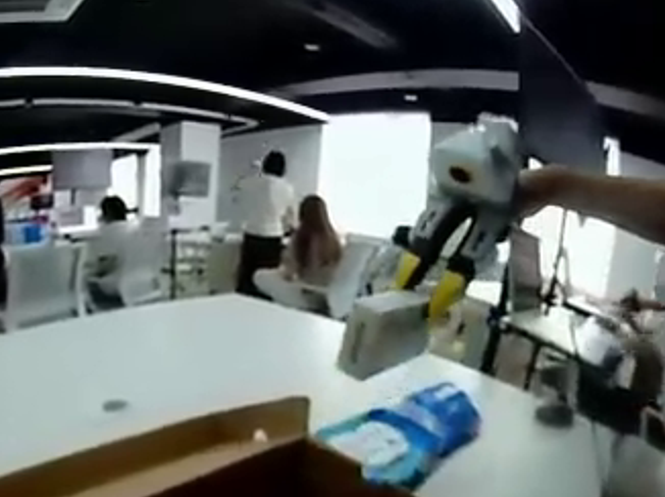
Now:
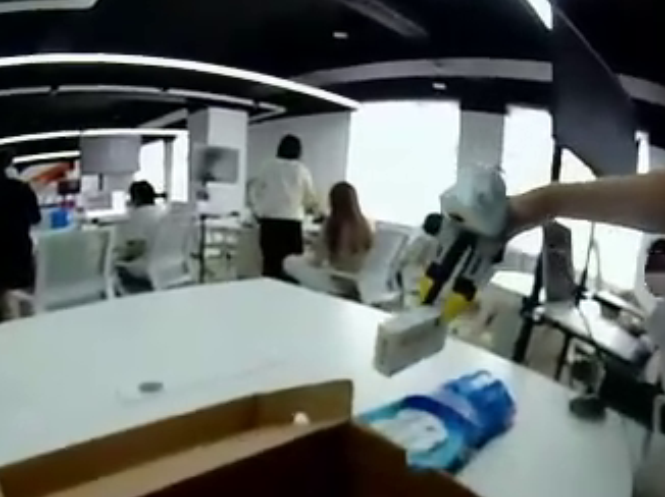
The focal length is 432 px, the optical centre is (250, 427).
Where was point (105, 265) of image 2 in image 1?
[76, 281]
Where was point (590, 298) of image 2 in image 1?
[559, 305]
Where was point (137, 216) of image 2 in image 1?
[109, 232]
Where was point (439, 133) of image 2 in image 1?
[410, 144]
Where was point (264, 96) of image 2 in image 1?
[236, 110]
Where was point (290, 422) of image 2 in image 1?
[250, 439]
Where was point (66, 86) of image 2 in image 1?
[40, 99]
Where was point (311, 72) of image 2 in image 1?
[283, 85]
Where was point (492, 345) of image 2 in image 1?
[461, 355]
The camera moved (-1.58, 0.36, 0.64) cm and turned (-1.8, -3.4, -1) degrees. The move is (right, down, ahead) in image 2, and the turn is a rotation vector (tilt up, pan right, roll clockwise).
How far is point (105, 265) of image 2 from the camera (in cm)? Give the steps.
Match in image 1: (76, 281)
Lens distortion: too large to triangulate
Depth ~ 217.5 cm
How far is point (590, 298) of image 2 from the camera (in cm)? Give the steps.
Match in image 1: (559, 305)
Lens distortion: too large to triangulate
Depth ~ 131.6 cm
